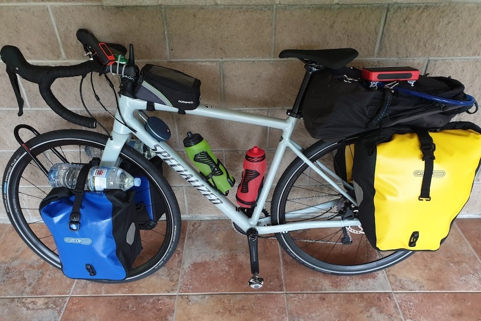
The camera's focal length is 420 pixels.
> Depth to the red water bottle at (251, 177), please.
160 cm.
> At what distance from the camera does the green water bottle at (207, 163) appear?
157 cm.
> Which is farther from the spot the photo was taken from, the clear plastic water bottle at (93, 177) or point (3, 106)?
Point (3, 106).
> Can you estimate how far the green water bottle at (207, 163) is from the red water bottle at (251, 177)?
18 cm.
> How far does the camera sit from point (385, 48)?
163 cm.
